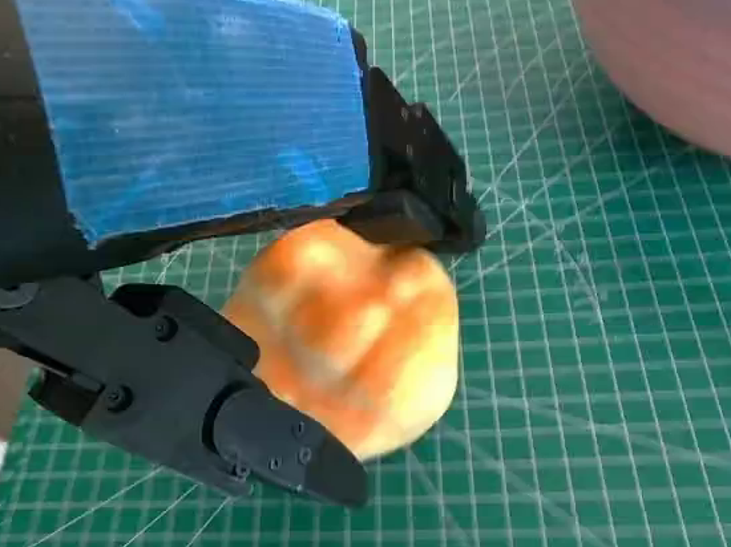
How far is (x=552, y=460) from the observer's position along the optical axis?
15.7cm

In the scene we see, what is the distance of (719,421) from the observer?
0.506 feet

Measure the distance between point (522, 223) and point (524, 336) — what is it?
46 millimetres

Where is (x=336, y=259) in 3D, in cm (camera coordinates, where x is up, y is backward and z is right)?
(0.4, -15.3, -0.8)

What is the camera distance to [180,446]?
0.268 ft

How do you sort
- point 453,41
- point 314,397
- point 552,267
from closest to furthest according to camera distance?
point 314,397
point 552,267
point 453,41

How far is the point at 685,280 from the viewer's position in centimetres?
17.7

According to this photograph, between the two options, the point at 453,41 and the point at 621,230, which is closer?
the point at 621,230

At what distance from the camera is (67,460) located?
181mm

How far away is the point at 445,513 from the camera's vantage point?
6.07 inches

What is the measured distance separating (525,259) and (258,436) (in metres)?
0.131

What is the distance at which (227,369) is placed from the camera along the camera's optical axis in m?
0.088

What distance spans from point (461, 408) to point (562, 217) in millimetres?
83

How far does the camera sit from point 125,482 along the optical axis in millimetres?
174

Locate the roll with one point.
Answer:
(352, 335)

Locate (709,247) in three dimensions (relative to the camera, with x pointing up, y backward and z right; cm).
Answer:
(0.9, -18.1, 12.1)

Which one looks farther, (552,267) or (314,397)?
(552,267)

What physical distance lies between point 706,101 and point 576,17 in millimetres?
124
